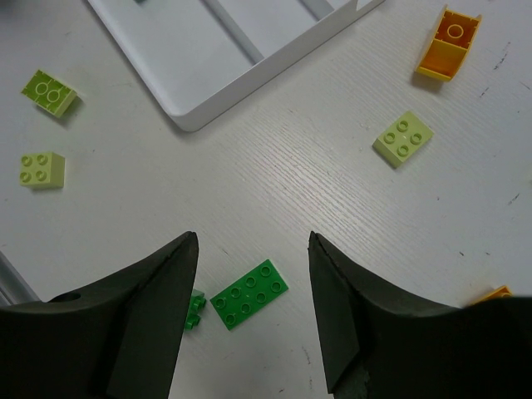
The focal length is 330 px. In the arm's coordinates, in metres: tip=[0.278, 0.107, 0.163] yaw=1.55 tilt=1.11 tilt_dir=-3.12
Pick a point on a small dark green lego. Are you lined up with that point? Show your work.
Small dark green lego: at (261, 286)
Spot straight below the gripper: (271, 258)
Error right in the image: about -0.007 m
Error up in the image: about -0.025 m
Image right, in the arm's axes = (cos(yaw), sin(yaw)) = (cos(1.55), sin(1.55)) = (0.021, 1.000)
Image up, in the arm's axes = (-sin(yaw), cos(yaw)) = (-1.000, 0.021)
Move = error right * image right + error up * image up = -0.007 * (0.021, 1.000) + (-0.025) * (-1.000, 0.021) = (0.025, -0.008) m
Target = tip + move = (0.278, 0.107) + (0.025, -0.008) = (0.303, 0.099) m
Length of the move = sqrt(0.025^2 + (-0.008)^2) = 0.026 m
Lined up (within 0.02 m)? 0.026 >= 0.02, so no
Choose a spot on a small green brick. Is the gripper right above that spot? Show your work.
Small green brick: at (409, 133)
Spot straight below the gripper: (271, 258)
Error right in the image: about 0.123 m
Error up in the image: about 0.109 m
Image right, in the arm's axes = (cos(yaw), sin(yaw)) = (cos(1.55), sin(1.55)) = (0.021, 1.000)
Image up, in the arm's axes = (-sin(yaw), cos(yaw)) = (-1.000, 0.021)
Move = error right * image right + error up * image up = 0.123 * (0.021, 1.000) + 0.109 * (-1.000, 0.021) = (-0.106, 0.125) m
Target = tip + move = (0.278, 0.107) + (-0.106, 0.125) = (0.172, 0.232) m
Length of the move = sqrt((-0.106)^2 + 0.125^2) = 0.164 m
Lined up (within 0.02 m)? 0.164 >= 0.02, so no
